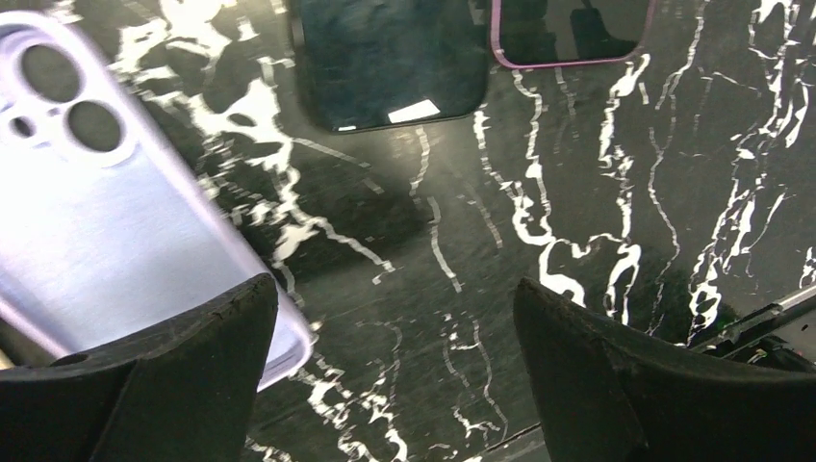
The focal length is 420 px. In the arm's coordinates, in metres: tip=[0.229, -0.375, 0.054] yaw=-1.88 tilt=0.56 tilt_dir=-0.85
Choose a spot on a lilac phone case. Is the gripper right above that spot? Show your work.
Lilac phone case: pixel (106, 212)
Going straight down, the gripper lands at: (368, 244)
Offset right in the image ≈ -0.094 m
Offset up in the image ≈ 0.026 m
Image right, in the arm's axes = (cos(yaw), sin(yaw)) = (cos(-1.88), sin(-1.88)) = (-0.304, -0.953)
Image up, in the arm's axes = (-sin(yaw), cos(yaw)) = (0.953, -0.304)
Move = offset right · image right + offset up · image up = -0.094 · (-0.304, -0.953) + 0.026 · (0.953, -0.304) = (0.053, 0.082) m
Goal = tip + move = (0.229, -0.375) + (0.053, 0.082) = (0.282, -0.293) m
Distance to move = √(0.053² + 0.082²) = 0.098 m
Lined up (within 0.02 m)? 0.098 ≥ 0.02, so no
